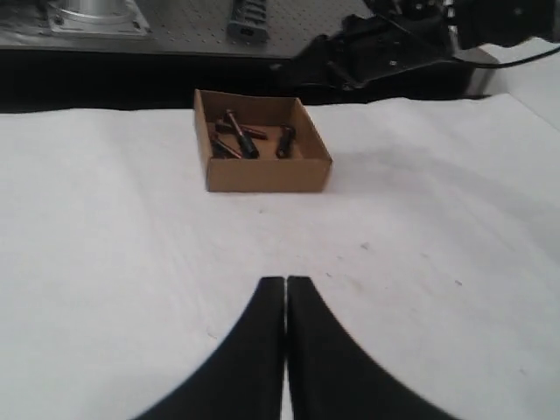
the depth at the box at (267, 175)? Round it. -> 20in, roughly.
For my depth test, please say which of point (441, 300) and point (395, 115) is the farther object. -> Point (395, 115) sits farther back.
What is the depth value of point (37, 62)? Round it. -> Somewhere near 22in.
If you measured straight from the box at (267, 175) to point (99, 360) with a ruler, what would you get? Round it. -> Roughly 10in in a straight line.
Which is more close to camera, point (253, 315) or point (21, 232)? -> Point (253, 315) is the nearer one.
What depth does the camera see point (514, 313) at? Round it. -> The depth is 18in.
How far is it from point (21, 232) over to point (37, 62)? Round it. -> 11in or so.
